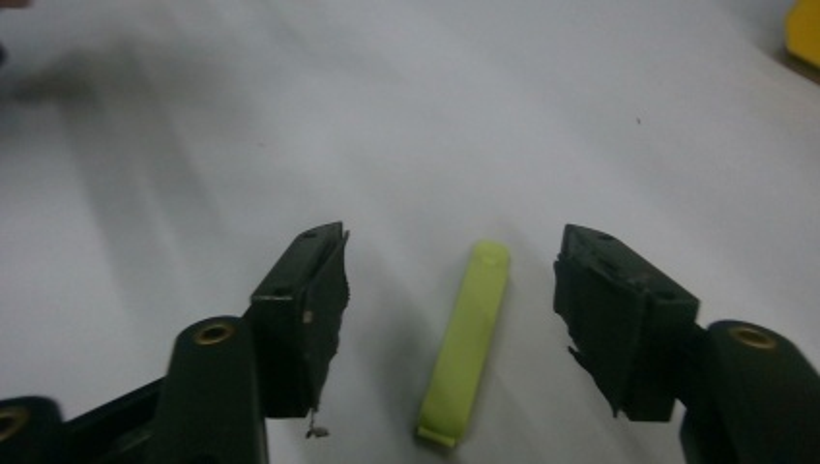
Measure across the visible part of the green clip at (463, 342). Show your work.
Real size ≈ 1.3 cm
Opposite edges: (445, 336), (487, 350)
Size in the image = √((487 − 445)² + (350 − 336)²) = 44 px
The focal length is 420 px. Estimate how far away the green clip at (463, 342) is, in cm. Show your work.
Depth = focal length × real size ÷ size in the image = 420 × 1.3 ÷ 44 = 12.4 cm
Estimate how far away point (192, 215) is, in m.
0.158
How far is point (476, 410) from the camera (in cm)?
12.4
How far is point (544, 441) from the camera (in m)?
0.120
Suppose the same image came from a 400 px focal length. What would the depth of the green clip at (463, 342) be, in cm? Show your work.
Depth = focal length × real size ÷ size in the image = 400 × 1.3 ÷ 44 = 11.8 cm
